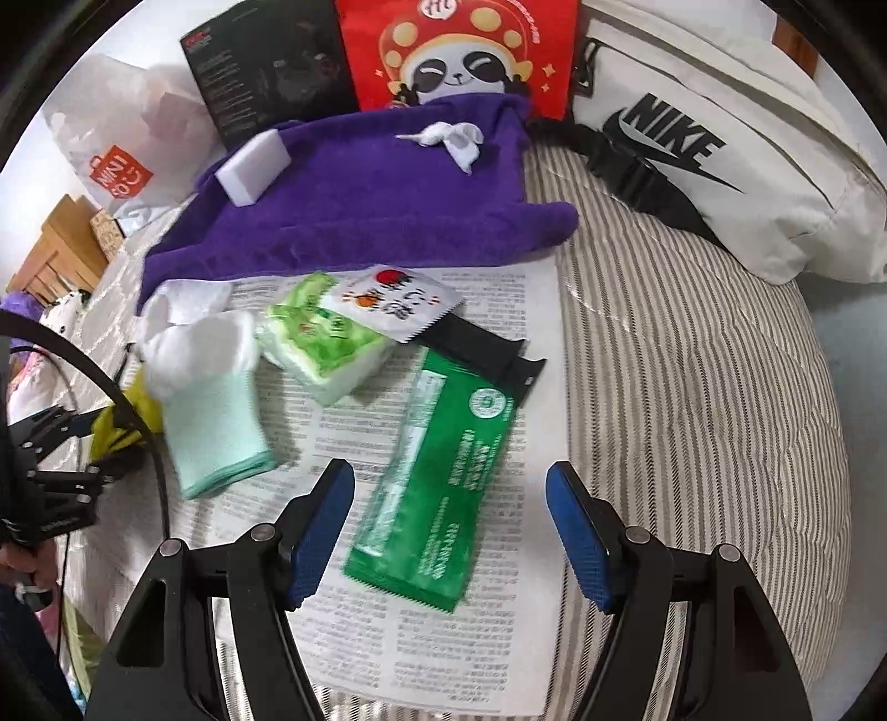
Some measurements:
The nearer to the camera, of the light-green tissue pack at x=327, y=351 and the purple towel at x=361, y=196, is the light-green tissue pack.
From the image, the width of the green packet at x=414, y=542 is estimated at 0.05 m.
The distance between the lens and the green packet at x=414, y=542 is 0.14 m.
